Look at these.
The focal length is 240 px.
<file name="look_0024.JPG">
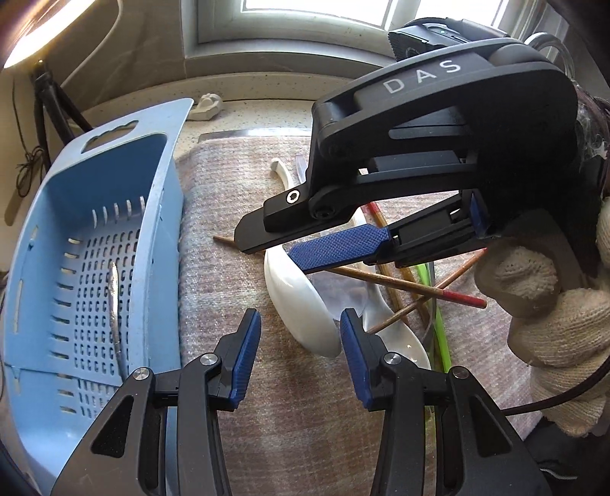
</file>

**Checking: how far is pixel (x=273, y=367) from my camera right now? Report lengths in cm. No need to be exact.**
13 centimeters.

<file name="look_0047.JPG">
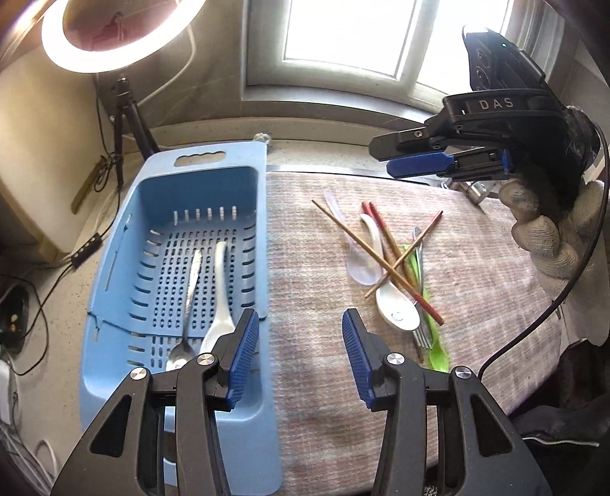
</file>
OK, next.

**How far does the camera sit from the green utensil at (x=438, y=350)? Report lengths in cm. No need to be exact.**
21 centimeters.

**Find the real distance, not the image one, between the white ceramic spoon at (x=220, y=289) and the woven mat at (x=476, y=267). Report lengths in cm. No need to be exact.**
36 centimeters.

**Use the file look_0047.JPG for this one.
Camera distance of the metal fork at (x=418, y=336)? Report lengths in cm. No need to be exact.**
22 centimeters.

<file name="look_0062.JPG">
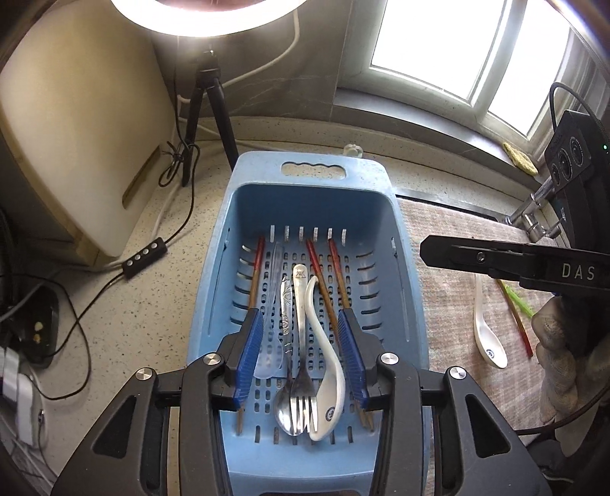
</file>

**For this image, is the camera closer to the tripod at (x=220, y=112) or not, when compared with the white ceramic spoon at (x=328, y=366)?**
No.

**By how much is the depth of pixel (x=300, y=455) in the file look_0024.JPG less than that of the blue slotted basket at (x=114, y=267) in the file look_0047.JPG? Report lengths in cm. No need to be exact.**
9 centimeters.

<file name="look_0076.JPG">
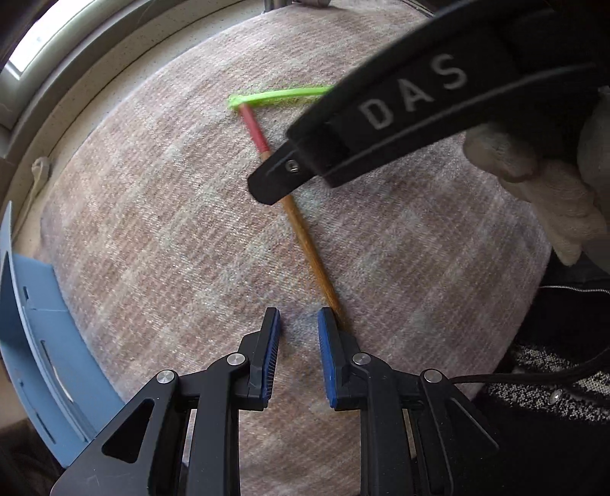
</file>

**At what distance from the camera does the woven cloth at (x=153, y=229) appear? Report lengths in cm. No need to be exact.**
11 centimeters.

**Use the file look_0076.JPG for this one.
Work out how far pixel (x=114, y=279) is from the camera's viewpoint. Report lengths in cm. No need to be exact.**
10 centimeters.

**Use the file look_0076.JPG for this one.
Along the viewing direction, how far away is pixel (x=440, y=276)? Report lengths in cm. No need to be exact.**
11 centimeters.

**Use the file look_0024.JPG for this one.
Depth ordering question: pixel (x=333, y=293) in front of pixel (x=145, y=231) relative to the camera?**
No.

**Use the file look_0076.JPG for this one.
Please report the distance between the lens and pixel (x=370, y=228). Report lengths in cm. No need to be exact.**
11 centimeters.

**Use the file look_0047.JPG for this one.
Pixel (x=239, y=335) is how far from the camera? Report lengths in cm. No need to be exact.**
9 centimeters.

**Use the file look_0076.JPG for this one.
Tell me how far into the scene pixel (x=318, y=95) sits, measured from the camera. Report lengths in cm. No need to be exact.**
11 centimeters.

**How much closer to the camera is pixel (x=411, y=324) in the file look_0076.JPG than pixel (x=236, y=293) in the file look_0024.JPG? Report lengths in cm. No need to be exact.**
5 centimeters.

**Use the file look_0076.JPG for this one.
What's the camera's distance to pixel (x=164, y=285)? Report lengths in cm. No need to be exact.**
10 centimeters.

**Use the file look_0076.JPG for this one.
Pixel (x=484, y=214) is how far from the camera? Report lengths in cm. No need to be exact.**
11 centimeters.

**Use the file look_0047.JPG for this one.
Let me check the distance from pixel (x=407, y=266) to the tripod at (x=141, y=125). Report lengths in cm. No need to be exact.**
44 centimeters.

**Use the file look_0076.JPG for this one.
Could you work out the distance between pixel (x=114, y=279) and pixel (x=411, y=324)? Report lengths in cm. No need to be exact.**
16 centimeters.

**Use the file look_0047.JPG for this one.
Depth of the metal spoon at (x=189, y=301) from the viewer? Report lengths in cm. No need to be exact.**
24 centimeters.

